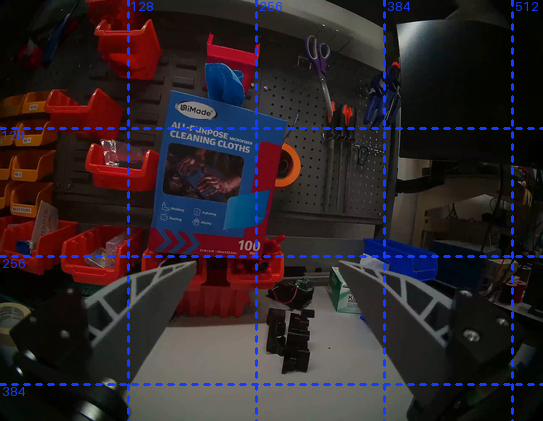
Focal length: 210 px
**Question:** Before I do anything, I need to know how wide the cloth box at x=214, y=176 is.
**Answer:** 17.6 centimeters

